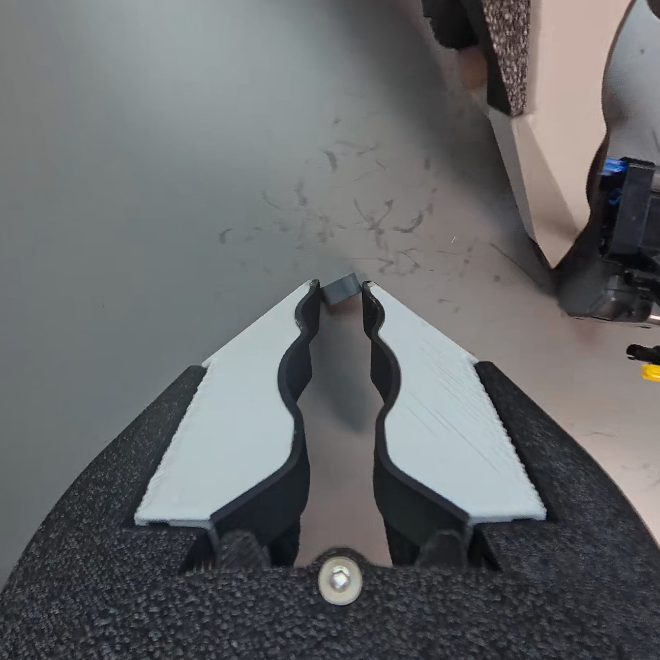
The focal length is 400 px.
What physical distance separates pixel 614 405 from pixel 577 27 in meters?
0.134

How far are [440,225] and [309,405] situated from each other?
0.287 feet

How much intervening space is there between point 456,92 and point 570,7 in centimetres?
7.5

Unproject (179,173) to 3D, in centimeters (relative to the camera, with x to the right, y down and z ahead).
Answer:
(-5.7, -6.1, 15.4)

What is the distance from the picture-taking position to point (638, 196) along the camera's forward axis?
0.110 m

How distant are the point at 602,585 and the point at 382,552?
121mm

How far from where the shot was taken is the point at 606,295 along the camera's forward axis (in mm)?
122

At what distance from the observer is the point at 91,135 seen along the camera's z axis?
154 millimetres

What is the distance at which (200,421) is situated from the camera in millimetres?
81

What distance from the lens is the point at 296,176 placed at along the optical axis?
153 millimetres

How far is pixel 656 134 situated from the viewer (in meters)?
0.146

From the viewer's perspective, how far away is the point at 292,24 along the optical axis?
149 millimetres

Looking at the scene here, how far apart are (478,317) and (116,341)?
0.468 feet

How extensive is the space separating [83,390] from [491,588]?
6.35 inches

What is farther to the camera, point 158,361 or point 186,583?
point 158,361

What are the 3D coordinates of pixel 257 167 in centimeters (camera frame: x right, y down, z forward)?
(-2.7, -6.3, 15.3)

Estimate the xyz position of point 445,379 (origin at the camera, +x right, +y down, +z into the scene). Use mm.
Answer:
(27, 11, 90)

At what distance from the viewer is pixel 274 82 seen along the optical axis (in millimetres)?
151

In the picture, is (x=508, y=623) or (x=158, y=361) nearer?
(x=508, y=623)

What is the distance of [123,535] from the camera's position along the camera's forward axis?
62 millimetres

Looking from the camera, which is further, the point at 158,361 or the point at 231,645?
the point at 158,361
